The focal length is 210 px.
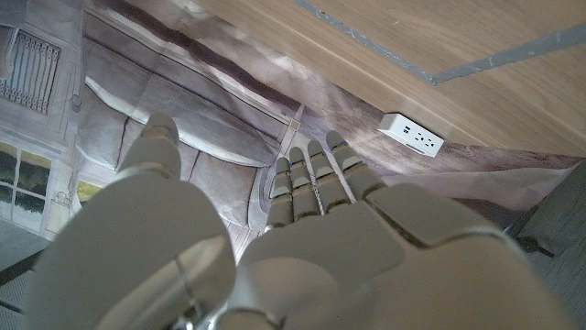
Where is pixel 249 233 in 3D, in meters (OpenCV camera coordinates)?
(-0.114, 0.170, 0.598)

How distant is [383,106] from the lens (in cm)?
50.8

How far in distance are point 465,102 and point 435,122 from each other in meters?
0.143

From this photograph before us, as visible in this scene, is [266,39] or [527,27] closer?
[527,27]

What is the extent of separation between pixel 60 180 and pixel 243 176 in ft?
1.894

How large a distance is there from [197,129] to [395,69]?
1.497 feet

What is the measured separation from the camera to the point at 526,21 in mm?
153

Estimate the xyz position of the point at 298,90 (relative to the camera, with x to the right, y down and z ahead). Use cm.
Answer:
(2.7, -20.3, 57.2)

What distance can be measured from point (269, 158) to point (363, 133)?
0.275 meters

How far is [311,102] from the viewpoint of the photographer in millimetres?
575

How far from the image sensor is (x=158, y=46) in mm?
518

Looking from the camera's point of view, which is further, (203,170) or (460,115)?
(203,170)

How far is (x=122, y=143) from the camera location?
52.4 centimetres

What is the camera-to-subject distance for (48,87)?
58.1 centimetres

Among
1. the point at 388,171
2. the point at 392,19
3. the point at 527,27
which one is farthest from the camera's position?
the point at 388,171

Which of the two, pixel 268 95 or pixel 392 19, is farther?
pixel 268 95

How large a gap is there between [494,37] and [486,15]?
0.085ft

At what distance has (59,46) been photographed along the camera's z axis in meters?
0.561

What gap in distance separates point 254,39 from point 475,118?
49.6 centimetres

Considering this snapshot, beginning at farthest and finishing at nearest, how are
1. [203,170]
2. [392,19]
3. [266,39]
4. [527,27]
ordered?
[203,170], [266,39], [392,19], [527,27]

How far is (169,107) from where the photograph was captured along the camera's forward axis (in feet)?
1.705

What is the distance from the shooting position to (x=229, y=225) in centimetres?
58.8

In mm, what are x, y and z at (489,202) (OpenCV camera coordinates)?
(475, 70, 485)
